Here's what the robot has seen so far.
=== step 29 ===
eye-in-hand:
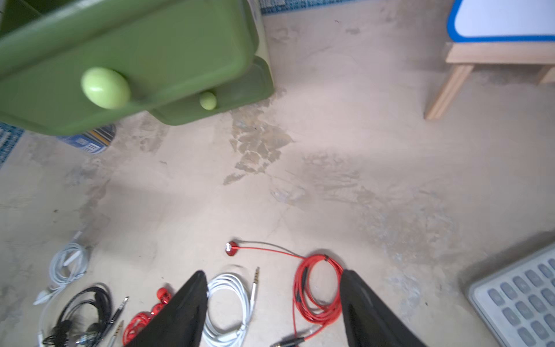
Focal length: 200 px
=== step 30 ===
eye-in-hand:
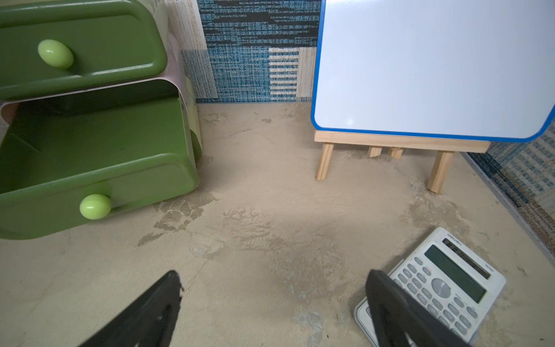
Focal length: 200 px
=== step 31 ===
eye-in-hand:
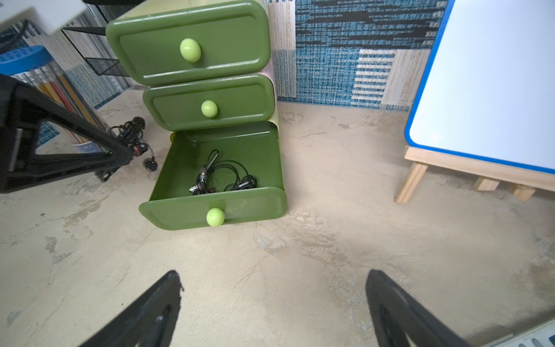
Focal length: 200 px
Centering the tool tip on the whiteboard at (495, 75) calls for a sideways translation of 0.224m to the right.
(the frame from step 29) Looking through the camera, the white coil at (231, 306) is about 0.230m away.
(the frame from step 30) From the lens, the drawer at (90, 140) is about 0.275m away.
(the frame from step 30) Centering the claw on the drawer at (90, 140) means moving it 0.262m to the left and 0.001m up.
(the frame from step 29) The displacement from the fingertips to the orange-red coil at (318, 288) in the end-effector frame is 0.047m to the right, 0.117m down and 0.078m forward.
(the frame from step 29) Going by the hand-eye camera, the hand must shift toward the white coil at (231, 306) down.
